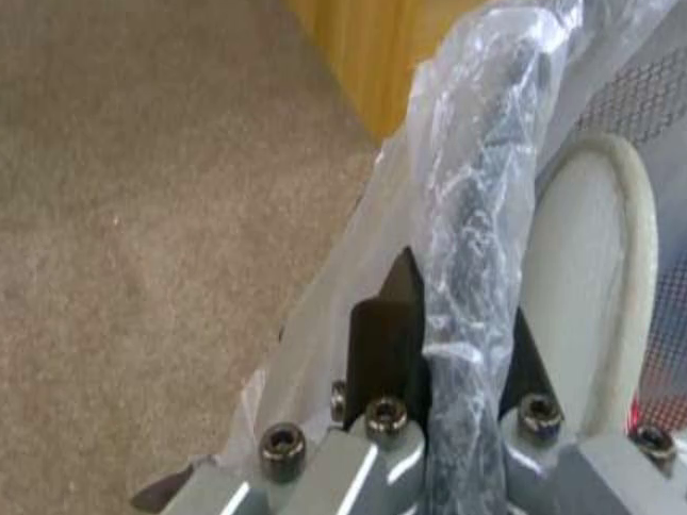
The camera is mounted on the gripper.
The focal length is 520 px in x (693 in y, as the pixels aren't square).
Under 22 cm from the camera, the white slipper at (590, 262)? Yep.
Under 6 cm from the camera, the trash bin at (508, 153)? Nope.
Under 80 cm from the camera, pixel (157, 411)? Yep.
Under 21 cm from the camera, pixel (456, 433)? Yep.
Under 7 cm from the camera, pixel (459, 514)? Nope.
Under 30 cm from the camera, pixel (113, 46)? Nope.
